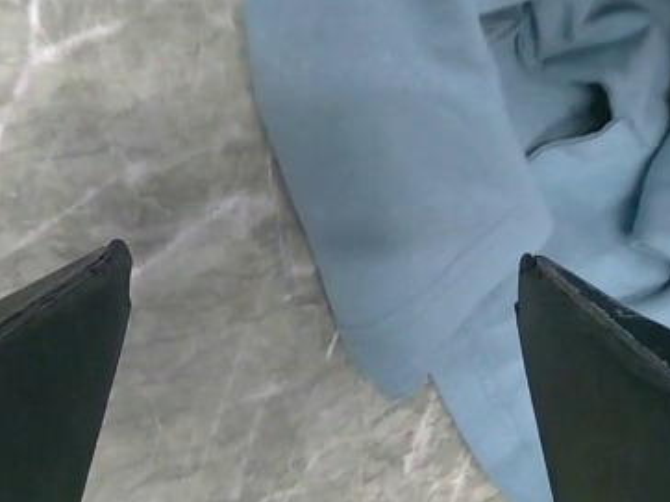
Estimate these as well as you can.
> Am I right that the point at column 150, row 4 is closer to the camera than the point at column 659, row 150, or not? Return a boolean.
true
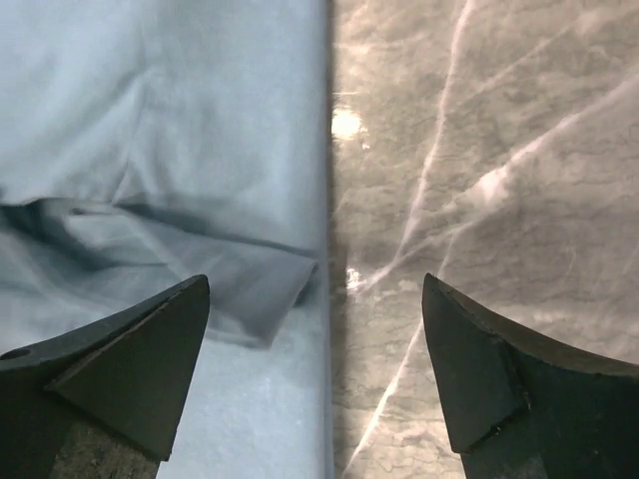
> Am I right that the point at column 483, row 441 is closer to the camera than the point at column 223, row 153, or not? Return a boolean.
true
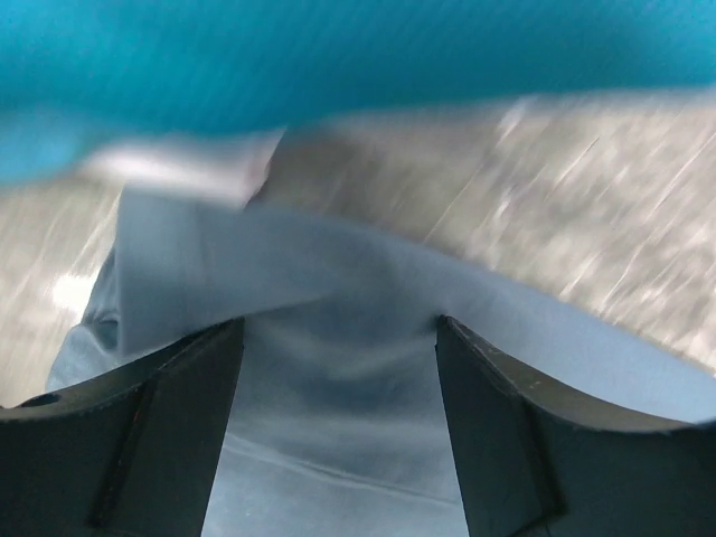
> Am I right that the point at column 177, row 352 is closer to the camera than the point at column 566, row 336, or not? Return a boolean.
true
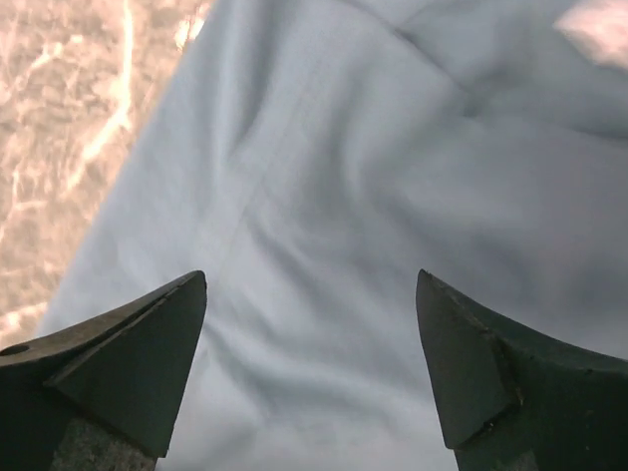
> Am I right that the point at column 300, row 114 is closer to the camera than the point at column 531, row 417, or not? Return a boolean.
false
